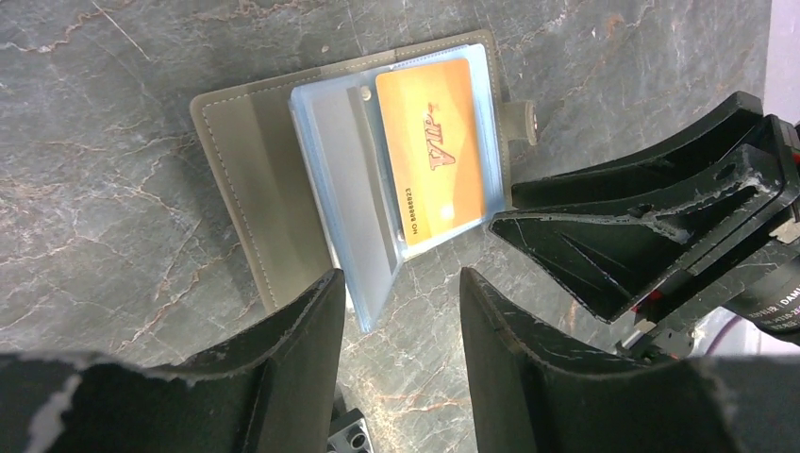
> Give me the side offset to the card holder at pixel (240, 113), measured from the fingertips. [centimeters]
I'd say 7 cm to the left.
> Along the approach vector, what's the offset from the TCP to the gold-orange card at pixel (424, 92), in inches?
4 in from the fingertips.
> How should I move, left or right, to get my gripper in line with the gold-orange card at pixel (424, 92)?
I'd say right.
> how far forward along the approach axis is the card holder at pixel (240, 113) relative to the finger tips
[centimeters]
6 cm more.
